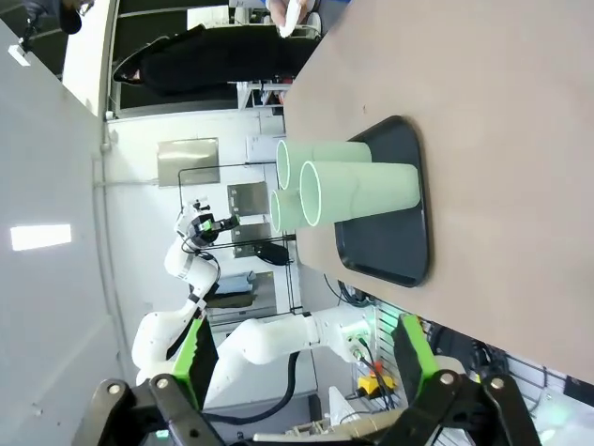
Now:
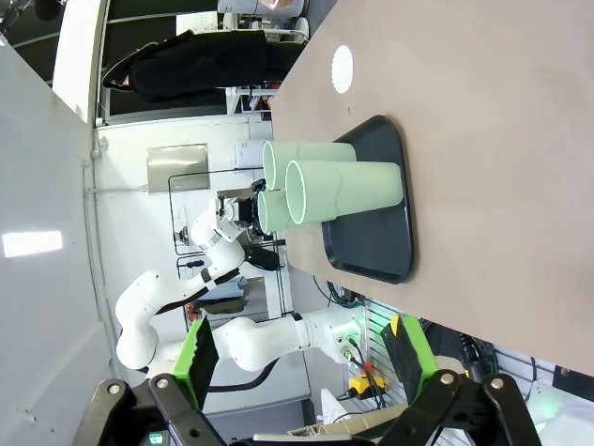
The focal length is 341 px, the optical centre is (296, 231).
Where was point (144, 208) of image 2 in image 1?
[154, 202]
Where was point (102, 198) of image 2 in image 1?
[112, 191]
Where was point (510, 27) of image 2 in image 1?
[533, 30]
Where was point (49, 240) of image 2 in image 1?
[58, 234]
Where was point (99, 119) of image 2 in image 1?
[109, 113]
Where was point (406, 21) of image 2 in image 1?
[425, 19]
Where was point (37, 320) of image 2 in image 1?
[45, 313]
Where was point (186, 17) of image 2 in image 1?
[197, 11]
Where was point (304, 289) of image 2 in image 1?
[314, 286]
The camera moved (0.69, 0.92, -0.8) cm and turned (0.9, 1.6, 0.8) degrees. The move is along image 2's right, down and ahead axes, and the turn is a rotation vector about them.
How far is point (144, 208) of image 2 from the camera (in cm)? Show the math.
Match in image 1: (154, 202)
Lens distortion: too large to triangulate
Estimated depth ≈ 402.8 cm
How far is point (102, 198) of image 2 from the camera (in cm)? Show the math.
Match in image 1: (112, 191)
Lens distortion: too large to triangulate
Estimated depth ≈ 385.6 cm
